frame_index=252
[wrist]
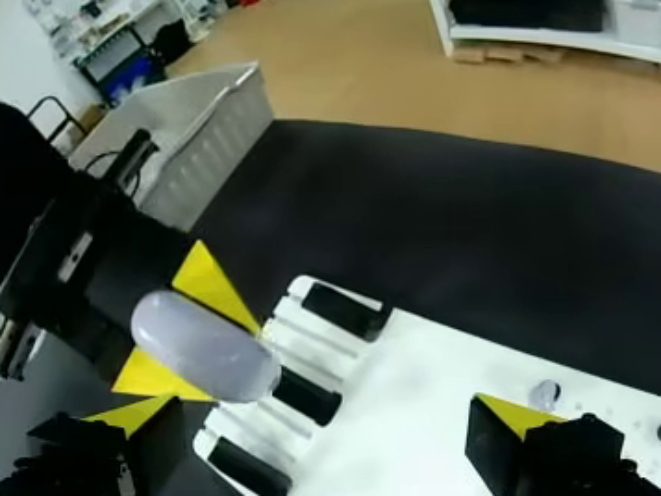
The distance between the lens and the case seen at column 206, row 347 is 11.4 centimeters.
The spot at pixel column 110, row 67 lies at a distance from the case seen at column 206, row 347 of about 423.2 centimeters.
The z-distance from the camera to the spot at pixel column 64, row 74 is 291.7 centimeters.
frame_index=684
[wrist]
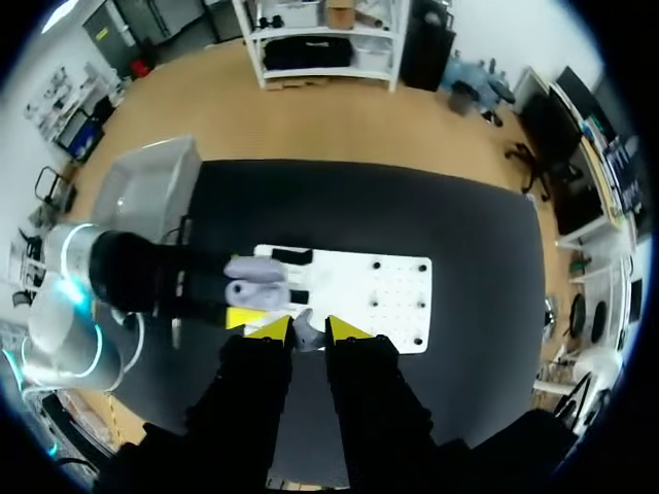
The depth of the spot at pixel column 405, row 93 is 147.4 centimeters.
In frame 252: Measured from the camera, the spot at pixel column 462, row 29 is 160.7 centimeters away.
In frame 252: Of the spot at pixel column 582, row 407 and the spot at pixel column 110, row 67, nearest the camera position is the spot at pixel column 582, row 407.
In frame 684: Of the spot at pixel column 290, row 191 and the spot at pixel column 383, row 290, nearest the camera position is the spot at pixel column 383, row 290.
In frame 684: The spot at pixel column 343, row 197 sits 38.1 centimeters from the camera.
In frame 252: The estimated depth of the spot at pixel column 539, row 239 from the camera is 24.7 centimeters.
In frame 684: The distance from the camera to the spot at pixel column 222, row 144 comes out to 140.8 centimeters.
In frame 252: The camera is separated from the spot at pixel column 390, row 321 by 25.1 centimeters.
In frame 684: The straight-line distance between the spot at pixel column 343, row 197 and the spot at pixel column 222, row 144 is 141.9 centimeters.
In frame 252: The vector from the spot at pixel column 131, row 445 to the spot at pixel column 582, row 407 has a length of 21.3 centimeters.
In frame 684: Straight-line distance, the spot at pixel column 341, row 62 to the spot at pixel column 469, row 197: 169.0 centimeters.
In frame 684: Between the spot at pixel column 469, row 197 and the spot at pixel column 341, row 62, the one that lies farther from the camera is the spot at pixel column 341, row 62.
